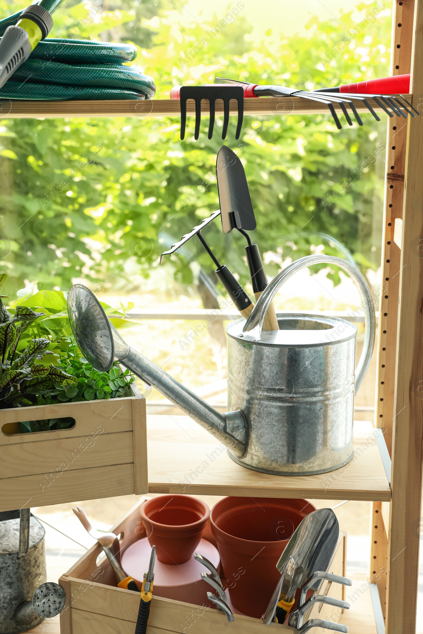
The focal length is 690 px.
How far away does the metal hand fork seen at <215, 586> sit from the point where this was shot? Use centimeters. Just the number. 89.8
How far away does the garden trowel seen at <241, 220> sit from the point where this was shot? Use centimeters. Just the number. 91.3
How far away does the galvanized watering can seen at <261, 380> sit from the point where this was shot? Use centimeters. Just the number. 89.3
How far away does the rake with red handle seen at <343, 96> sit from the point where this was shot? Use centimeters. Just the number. 82.0
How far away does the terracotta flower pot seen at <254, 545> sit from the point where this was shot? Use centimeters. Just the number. 91.7
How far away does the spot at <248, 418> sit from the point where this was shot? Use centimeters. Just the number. 91.3
